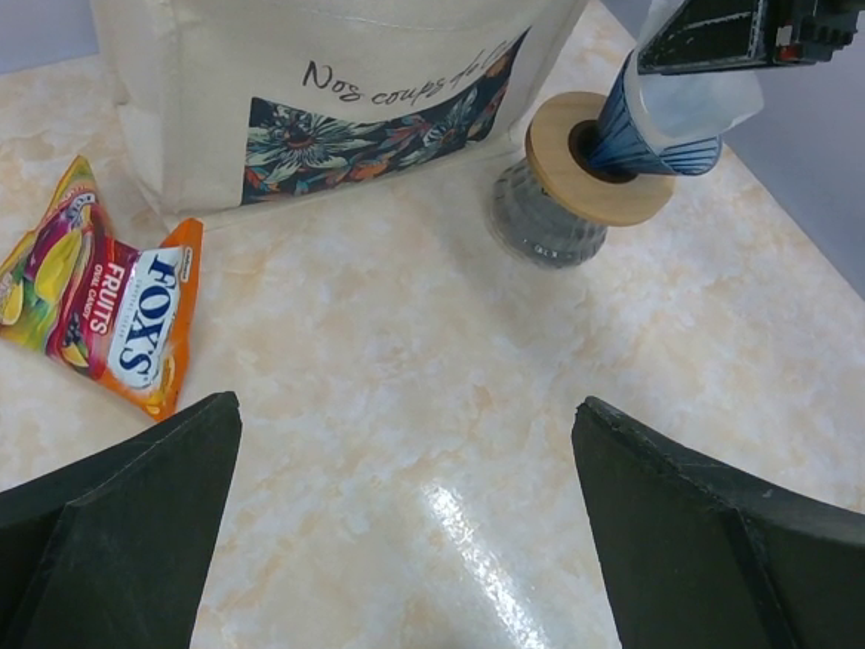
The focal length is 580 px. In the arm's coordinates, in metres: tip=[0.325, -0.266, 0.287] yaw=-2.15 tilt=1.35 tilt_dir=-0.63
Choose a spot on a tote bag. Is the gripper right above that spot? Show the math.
Tote bag: pixel (264, 91)
Where the gripper would land: (316, 544)
Offset right in the picture ≈ -0.058 m
Offset up in the picture ≈ 0.225 m
Picture right, in the arm's axes = (cos(yaw), sin(yaw)) = (cos(-2.15), sin(-2.15)) = (-0.547, -0.837)
Picture up, in the arm's axes = (-sin(yaw), cos(yaw)) = (0.837, -0.547)
Move = offset right × picture right + offset up × picture up = -0.058 × (-0.547, -0.837) + 0.225 × (0.837, -0.547) = (0.220, -0.075) m
Target = tip + move = (0.325, -0.266) + (0.220, -0.075) = (0.545, -0.341) m
Distance to move = √(0.220² + (-0.075)²) = 0.232 m
Lined up (within 0.02 m)? 0.232 ≥ 0.02, so no
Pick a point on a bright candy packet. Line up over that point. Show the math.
Bright candy packet: pixel (102, 305)
Where the gripper would land: (316, 544)
Offset right in the picture ≈ -0.144 m
Offset up in the picture ≈ 0.123 m
Picture right, in the arm's axes = (cos(yaw), sin(yaw)) = (cos(-2.15), sin(-2.15)) = (-0.547, -0.837)
Picture up, in the arm's axes = (-sin(yaw), cos(yaw)) = (0.837, -0.547)
Move = offset right × picture right + offset up × picture up = -0.144 × (-0.547, -0.837) + 0.123 × (0.837, -0.547) = (0.182, 0.053) m
Target = tip + move = (0.325, -0.266) + (0.182, 0.053) = (0.507, -0.213) m
Distance to move = √(0.182² + 0.053²) = 0.190 m
Already lined up (within 0.02 m)? 0.190 ≥ 0.02, so no
